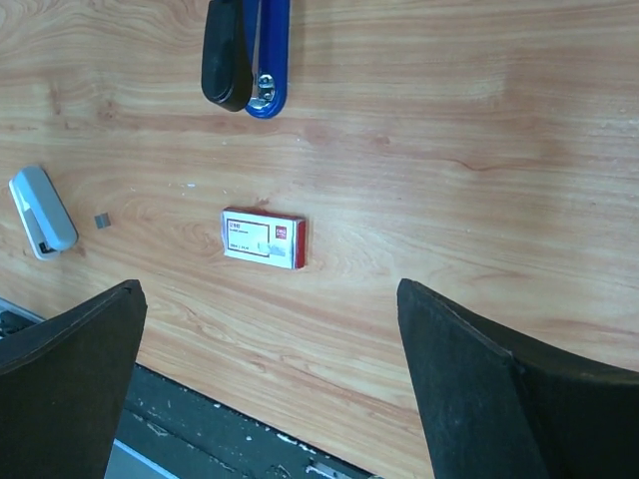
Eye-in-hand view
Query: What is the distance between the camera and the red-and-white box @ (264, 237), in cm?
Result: 33.6 centimetres.
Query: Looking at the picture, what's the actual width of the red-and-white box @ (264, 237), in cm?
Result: 4.1 centimetres.
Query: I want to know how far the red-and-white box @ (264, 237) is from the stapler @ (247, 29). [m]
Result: 0.147 metres.
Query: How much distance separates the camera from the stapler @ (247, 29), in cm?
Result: 26.9 centimetres.
